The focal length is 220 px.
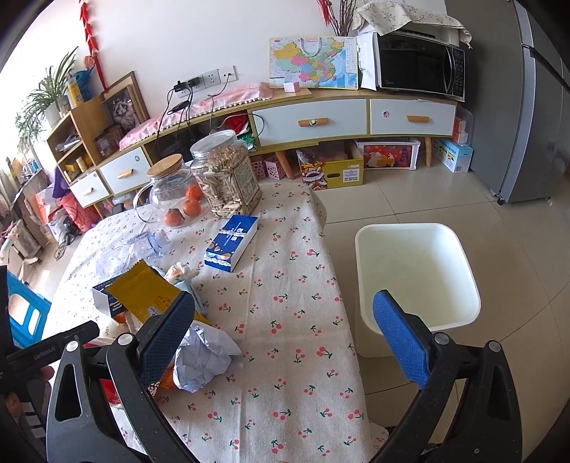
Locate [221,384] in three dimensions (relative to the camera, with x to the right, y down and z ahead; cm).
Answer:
(-7.6, 18.2, 21.0)

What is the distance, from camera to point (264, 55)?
81.6 centimetres

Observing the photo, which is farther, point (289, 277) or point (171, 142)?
point (171, 142)

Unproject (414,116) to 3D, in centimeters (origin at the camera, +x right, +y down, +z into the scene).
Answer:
(58.0, -52.1, 76.1)

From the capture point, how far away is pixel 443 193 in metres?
0.83

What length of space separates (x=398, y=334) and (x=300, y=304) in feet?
0.68

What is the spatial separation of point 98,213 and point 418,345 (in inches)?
74.49

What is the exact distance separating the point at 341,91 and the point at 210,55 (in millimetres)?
687

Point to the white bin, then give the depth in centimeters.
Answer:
(417, 285), 49.7 centimeters

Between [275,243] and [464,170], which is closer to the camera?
[275,243]

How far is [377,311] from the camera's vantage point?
10.3 cm

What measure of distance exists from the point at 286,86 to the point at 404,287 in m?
0.89

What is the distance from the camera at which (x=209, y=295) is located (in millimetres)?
306

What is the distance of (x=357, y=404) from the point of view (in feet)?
0.57

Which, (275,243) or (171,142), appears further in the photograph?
(171,142)

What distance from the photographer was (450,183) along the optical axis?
866 millimetres

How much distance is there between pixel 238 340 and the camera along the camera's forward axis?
0.25 meters

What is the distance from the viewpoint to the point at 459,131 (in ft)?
2.60
